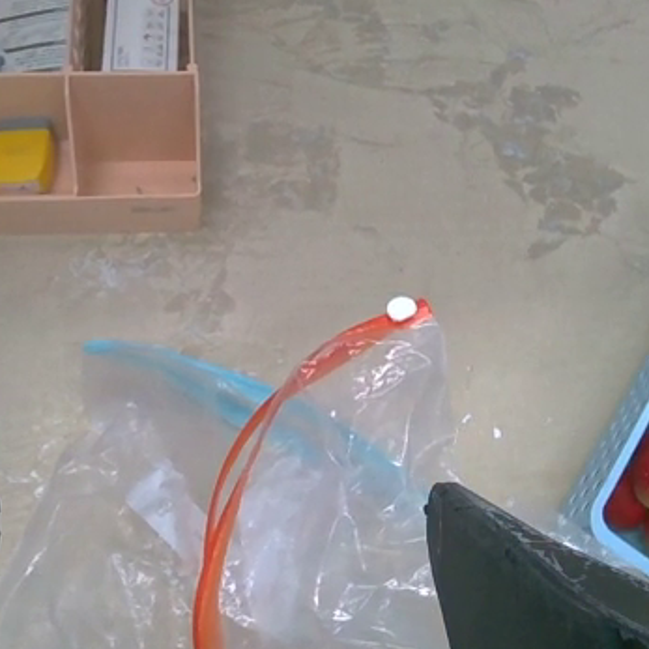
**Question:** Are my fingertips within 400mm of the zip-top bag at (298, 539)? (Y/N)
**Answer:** Y

